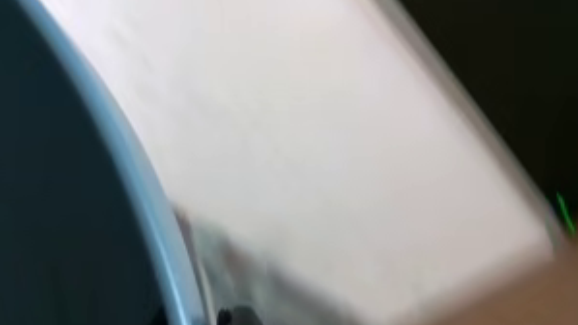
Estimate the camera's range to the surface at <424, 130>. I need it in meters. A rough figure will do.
Its depth is about 0.87 meters.
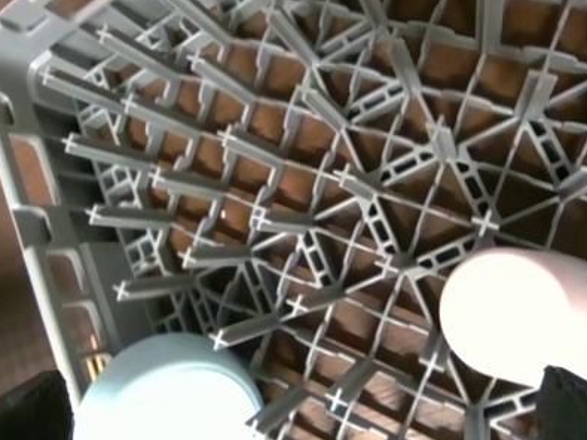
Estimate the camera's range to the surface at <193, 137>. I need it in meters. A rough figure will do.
Its depth is about 0.38 meters.
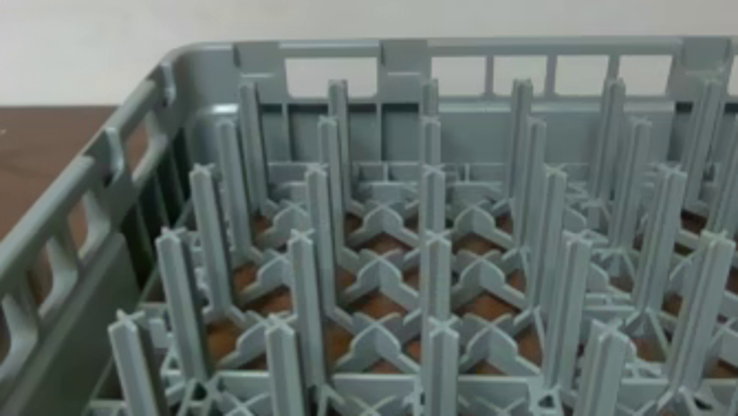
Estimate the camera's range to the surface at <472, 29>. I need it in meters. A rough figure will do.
Its depth is about 0.57 meters.
